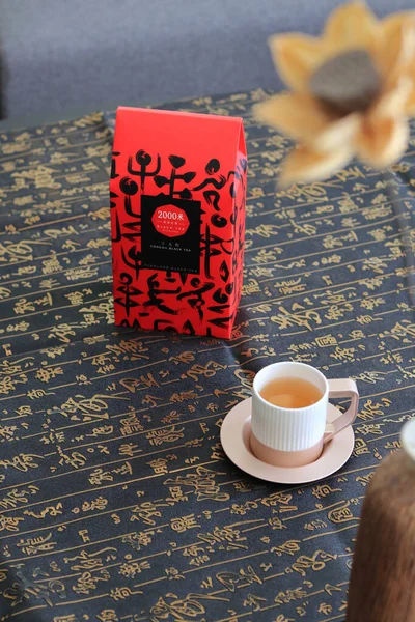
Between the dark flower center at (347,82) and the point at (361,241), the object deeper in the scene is the point at (361,241).
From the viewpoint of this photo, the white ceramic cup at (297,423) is 1.1 m away.
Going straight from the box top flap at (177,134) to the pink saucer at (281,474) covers 0.3 m.
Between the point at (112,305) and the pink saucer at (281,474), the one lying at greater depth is the point at (112,305).
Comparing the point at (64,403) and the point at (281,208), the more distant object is the point at (281,208).
